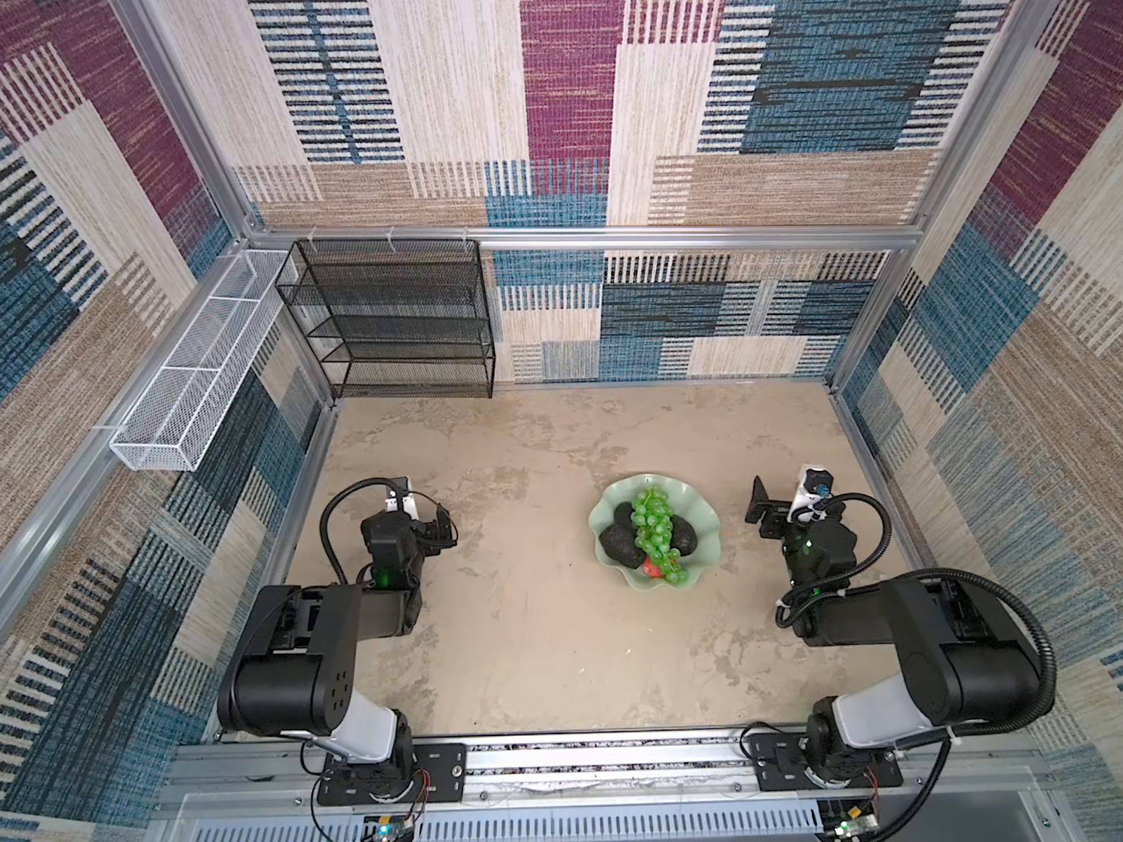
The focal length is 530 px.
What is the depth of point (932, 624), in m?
0.482
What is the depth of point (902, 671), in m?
0.503
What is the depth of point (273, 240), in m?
0.946
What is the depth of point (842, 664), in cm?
83.8
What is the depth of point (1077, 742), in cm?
70.5
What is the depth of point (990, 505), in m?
0.834
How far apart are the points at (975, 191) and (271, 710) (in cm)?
116.7
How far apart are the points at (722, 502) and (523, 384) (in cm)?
52.9
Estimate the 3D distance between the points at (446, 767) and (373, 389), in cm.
81.5
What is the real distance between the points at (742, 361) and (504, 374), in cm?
55.3
